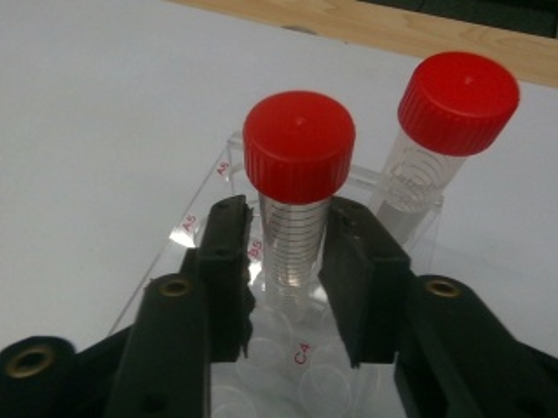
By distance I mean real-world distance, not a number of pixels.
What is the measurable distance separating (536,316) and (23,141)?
11.95 inches

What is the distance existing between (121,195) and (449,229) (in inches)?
7.16

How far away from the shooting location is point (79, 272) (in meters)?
0.186

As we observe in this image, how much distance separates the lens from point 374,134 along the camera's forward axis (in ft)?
0.803

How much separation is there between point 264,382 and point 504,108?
0.132 metres

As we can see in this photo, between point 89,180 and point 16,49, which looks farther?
point 16,49

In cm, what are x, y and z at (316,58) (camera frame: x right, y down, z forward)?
(2.7, -11.3, 28.7)

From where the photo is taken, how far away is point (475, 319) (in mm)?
64

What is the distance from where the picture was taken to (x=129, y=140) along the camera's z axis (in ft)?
0.775

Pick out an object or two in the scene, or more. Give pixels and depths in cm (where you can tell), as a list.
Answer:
- clear plastic rack (224, 178)
- red-capped tube (297, 204): 6.7 cm

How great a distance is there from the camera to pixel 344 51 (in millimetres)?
293

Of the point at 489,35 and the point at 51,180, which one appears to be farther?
the point at 489,35

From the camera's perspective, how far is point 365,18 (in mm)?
351

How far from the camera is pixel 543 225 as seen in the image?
0.696 feet

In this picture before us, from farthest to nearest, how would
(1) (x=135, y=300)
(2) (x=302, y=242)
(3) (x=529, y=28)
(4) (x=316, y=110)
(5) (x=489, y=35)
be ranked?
(3) (x=529, y=28) > (5) (x=489, y=35) > (1) (x=135, y=300) > (2) (x=302, y=242) > (4) (x=316, y=110)

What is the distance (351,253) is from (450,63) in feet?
0.145

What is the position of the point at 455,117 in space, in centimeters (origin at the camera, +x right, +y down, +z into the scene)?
(3.3, -1.7, 7.4)

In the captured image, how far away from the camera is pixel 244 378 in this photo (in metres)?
0.158
